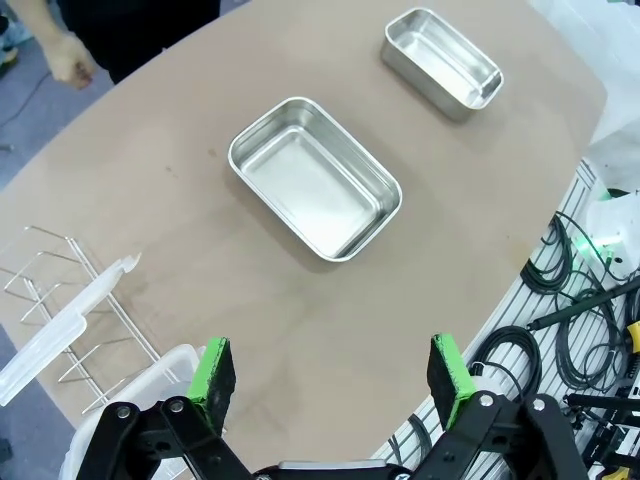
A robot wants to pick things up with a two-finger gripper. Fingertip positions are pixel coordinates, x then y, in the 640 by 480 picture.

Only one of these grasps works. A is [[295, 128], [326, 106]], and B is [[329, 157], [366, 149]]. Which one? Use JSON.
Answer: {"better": "B", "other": "off_balance"}

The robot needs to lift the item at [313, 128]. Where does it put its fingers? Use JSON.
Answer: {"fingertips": [[331, 164], [360, 139]]}

